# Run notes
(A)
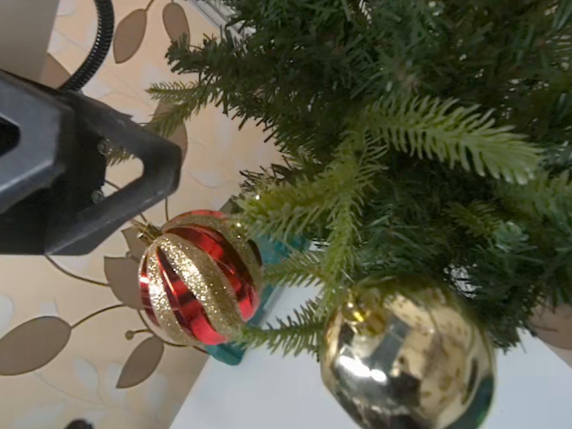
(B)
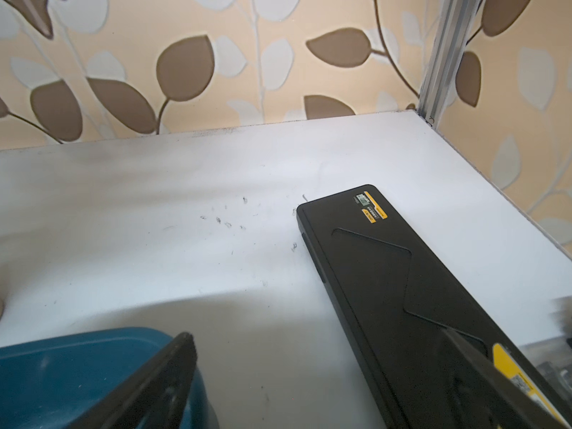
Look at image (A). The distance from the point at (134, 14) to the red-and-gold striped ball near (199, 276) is 0.749m.
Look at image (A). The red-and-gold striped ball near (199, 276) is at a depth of 0.227m.
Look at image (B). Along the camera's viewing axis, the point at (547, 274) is 0.190m out.
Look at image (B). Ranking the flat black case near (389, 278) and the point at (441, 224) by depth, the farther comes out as the point at (441, 224).
